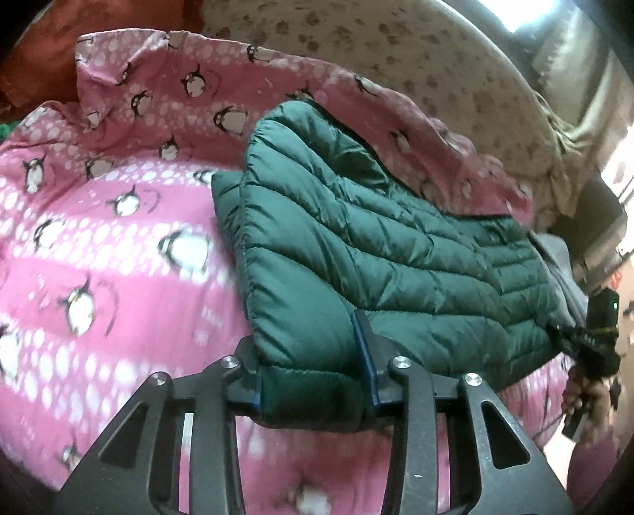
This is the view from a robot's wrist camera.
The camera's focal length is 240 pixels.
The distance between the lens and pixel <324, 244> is 12.8 centimeters.
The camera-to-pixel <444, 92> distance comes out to 35.4 centimeters.
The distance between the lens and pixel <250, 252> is 10.5 centimeters.
